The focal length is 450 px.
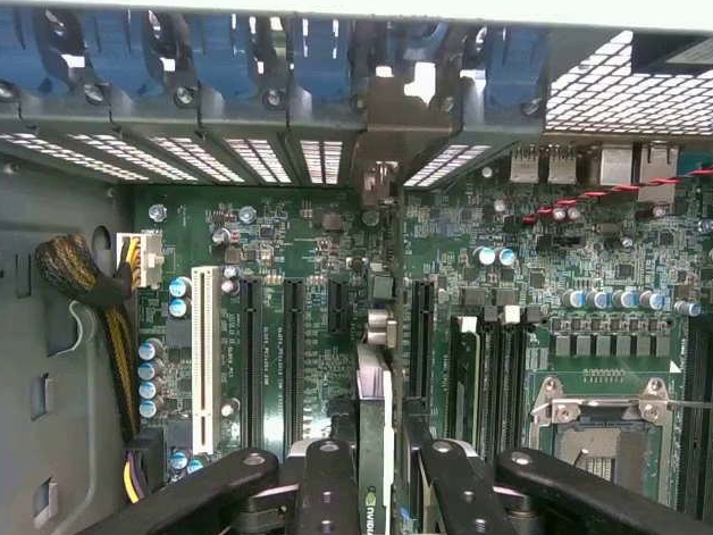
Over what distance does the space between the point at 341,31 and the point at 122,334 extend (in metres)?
0.17

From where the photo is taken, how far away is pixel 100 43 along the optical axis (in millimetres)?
88

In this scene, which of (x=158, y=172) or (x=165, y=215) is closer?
(x=158, y=172)

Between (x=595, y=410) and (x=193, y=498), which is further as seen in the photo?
(x=595, y=410)

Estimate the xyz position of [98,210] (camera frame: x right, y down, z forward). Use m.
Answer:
(-0.109, -0.024, 0.187)

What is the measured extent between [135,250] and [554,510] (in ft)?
0.56

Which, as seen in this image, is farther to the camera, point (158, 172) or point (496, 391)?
point (496, 391)

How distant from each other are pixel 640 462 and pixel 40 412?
27.1cm

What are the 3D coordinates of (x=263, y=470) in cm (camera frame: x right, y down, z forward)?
(-2.0, 4.4, 9.6)

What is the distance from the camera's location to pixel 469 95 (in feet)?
0.35

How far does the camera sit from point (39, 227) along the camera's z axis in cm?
15.0

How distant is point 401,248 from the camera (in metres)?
0.21

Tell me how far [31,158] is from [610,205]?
0.24 metres

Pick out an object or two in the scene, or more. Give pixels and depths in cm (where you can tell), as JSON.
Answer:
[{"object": "empty processor socket", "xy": [602, 421], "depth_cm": 22.3}, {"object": "gpu", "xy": [377, 387]}, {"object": "green motherboard", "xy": [278, 279], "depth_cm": 21.3}]

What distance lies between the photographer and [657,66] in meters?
0.09

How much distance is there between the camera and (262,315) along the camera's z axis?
0.21 m

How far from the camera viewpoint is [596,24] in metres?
0.07

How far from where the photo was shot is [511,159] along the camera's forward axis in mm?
201
